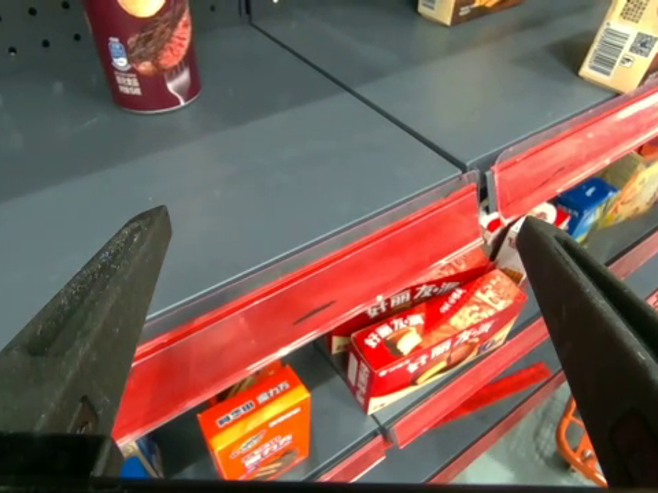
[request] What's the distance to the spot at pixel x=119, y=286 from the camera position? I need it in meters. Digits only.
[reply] 0.094
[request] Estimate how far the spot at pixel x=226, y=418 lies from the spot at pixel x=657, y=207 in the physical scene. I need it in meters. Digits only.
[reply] 0.922
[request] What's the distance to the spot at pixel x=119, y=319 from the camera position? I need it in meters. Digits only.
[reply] 0.094
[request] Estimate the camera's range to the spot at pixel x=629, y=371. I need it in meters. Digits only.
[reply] 0.085
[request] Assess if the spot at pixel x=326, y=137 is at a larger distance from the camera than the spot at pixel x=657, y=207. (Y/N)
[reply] N.
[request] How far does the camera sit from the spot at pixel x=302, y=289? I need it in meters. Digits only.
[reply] 0.222
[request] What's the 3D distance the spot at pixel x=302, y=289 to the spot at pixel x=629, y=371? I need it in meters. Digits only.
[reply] 0.153
